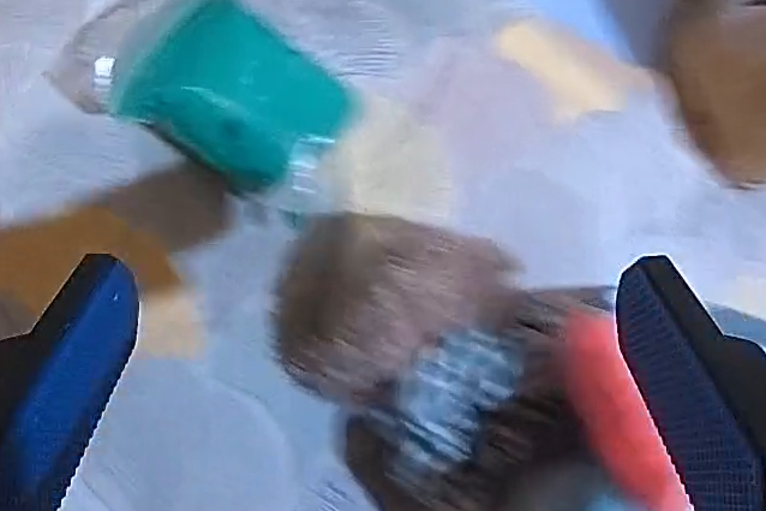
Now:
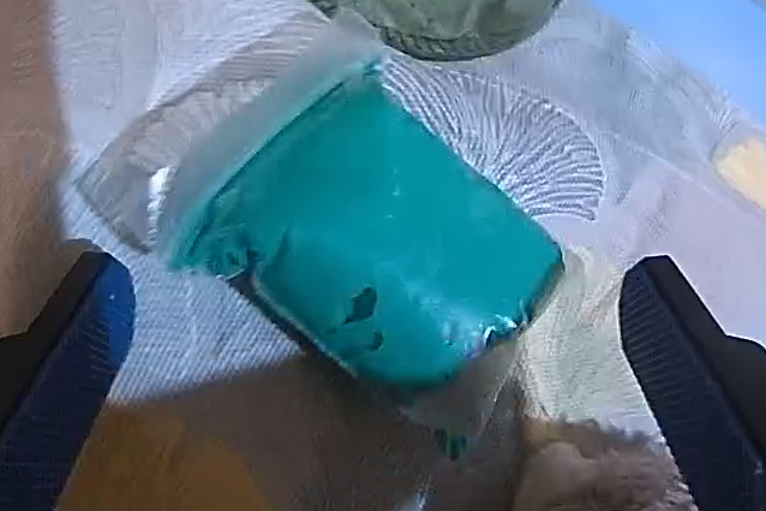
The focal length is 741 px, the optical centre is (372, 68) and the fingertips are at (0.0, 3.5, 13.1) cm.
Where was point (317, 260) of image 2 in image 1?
[200, 107]
